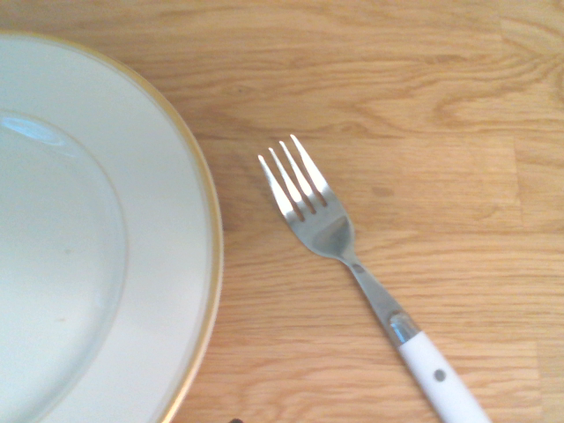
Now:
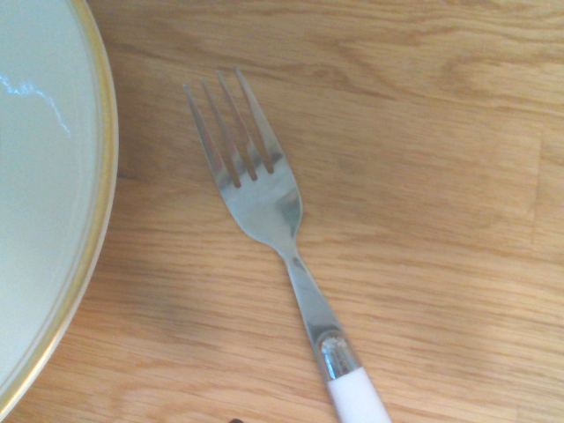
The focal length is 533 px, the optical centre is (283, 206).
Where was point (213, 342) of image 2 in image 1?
[308, 335]
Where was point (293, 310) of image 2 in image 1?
[362, 302]
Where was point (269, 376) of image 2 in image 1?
[354, 353]
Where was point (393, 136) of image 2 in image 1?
[407, 164]
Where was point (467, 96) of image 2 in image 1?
[455, 126]
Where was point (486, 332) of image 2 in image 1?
[504, 292]
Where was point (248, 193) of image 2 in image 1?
[311, 224]
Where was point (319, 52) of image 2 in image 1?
[341, 113]
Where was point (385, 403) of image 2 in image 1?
[442, 354]
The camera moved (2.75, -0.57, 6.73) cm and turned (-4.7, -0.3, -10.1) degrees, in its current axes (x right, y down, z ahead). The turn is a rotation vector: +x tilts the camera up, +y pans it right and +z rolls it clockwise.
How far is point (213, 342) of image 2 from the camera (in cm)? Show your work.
Match in image 1: (308, 335)
Lens distortion: small
Without the rotation = (308, 335) rotated by (4.7, 0.3, 10.1) degrees = (292, 292)
Shift in x = 292 − 213 = 79 px
Pixels from centre = 292 − 283 = 9 px
Depth = (focal length × move right − pixels from centre × move ahead) / shift = (533 × 2.75 − 9 × 6.73) / 79 = (1465.75 − 60.57) / 79 = 1405.18 / 79 = 17.8 cm
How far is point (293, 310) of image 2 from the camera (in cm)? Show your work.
Match in image 1: (362, 302)
Lens distortion: small
Without the rotation = (362, 302) rotated by (4.7, 0.3, 10.1) degrees = (350, 270)
Shift in x = 350 − 293 = 57 px
Pixels from centre = 350 − 283 = 67 px
Depth = (focal length × move right − pixels from centre × move ahead) / shift = (533 × 2.75 − 67 × 6.73) / 57 = (1465.75 − 450.91) / 57 = 1014.84 / 57 = 17.8 cm
